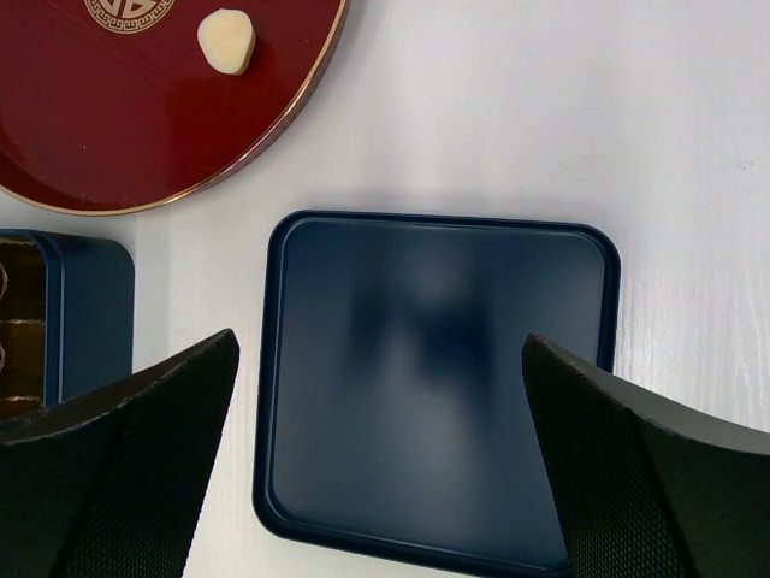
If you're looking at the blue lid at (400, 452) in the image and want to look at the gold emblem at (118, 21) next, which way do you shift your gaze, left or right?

left

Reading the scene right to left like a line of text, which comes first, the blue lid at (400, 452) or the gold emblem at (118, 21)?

the blue lid

